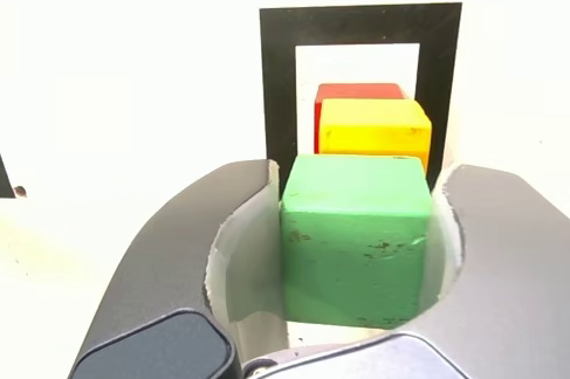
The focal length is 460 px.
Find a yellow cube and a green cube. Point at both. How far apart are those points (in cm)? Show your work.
Yellow cube: pixel (375, 131), depth ≈ 16.8 cm
Green cube: pixel (352, 239), depth ≈ 11.3 cm
Gap in the image plane ≈ 4.0 cm
Depth gap = 16.8 - 11.3 = 5.5 cm
Distance = sqrt(gap in the image plane^2 + depth gap^2) = sqrt(4.0^2 + 5.5^2) = 6.8 cm
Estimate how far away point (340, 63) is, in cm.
23.5
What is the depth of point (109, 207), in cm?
29.3
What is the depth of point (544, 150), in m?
0.242
